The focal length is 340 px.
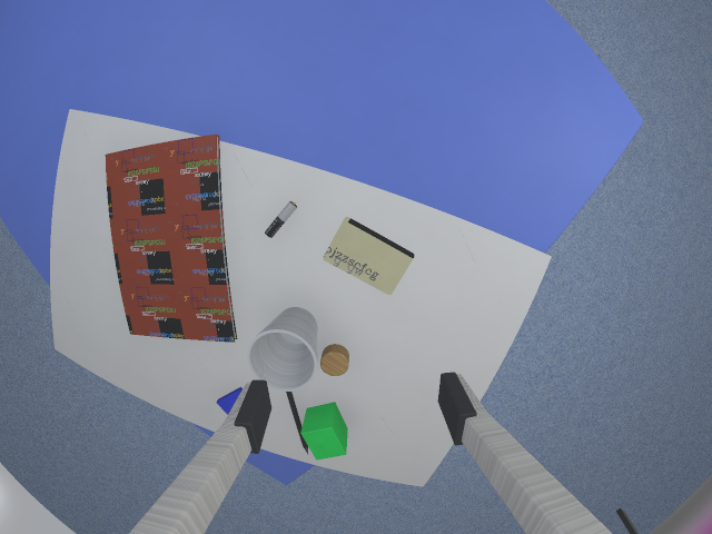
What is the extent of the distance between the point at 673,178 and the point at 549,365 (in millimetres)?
1052

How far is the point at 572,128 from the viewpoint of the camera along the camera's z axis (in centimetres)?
32.1

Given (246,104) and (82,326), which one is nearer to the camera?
(246,104)

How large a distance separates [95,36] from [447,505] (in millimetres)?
2194

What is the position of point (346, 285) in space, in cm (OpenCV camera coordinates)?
(-1.0, 2.0, 37.4)

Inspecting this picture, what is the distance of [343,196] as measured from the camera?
349 millimetres

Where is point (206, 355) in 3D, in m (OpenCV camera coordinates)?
(-0.195, 0.115, 0.403)

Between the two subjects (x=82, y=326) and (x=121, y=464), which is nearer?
(x=82, y=326)

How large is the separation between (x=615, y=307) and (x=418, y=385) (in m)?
1.315

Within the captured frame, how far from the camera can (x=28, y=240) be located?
36.9cm

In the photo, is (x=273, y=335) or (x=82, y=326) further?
(x=82, y=326)

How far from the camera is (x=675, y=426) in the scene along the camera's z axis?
4.592ft

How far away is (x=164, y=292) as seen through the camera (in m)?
0.372

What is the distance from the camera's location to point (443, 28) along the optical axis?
0.299m

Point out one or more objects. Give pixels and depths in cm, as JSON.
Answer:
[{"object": "pen", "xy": [296, 418], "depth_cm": 41.5}, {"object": "cup", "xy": [286, 350], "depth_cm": 37.3}, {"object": "card", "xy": [368, 256], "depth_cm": 36.4}, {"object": "block", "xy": [325, 431], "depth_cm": 36.6}, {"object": "book", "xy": [171, 239], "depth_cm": 35.5}, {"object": "battery", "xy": [280, 219], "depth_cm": 34.6}]

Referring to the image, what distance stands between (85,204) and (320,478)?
1.571 meters

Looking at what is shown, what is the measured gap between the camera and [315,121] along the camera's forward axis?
330mm

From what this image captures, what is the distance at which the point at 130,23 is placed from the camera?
29.2 cm
